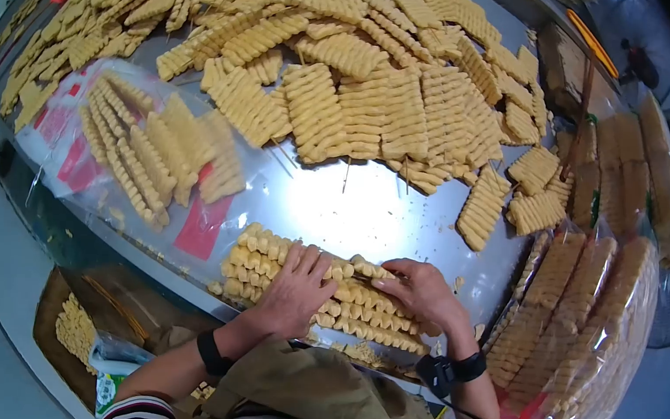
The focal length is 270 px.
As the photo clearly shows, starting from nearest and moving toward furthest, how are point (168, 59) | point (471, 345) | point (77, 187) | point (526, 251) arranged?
1. point (471, 345)
2. point (77, 187)
3. point (168, 59)
4. point (526, 251)

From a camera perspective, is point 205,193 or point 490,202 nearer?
point 205,193

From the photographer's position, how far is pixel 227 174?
0.396 metres

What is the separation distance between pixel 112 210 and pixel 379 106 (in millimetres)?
508

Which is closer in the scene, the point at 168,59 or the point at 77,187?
the point at 77,187

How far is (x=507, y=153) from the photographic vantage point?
0.512m

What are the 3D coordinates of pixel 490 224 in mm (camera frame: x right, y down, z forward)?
(309, 25, 468)

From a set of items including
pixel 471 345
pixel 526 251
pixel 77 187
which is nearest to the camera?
pixel 471 345

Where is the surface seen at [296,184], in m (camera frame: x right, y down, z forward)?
(-0.063, -0.041, 0.435)

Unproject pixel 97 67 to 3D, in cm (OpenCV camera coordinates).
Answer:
(-57.0, -37.0, 39.4)

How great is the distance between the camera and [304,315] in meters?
0.306

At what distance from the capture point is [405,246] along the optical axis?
45.3cm

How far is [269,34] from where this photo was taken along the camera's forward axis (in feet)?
1.278

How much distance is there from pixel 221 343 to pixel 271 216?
21.9 centimetres

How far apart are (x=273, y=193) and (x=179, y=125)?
0.664 ft

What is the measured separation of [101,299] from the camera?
67.6 cm

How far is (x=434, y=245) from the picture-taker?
0.462m

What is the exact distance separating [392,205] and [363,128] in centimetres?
13.9

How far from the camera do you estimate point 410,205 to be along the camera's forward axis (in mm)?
463

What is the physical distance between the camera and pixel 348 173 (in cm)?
44.9

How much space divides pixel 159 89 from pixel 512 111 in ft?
2.406

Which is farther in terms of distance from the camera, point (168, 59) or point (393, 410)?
point (168, 59)

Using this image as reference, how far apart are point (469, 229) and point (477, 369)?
260 mm
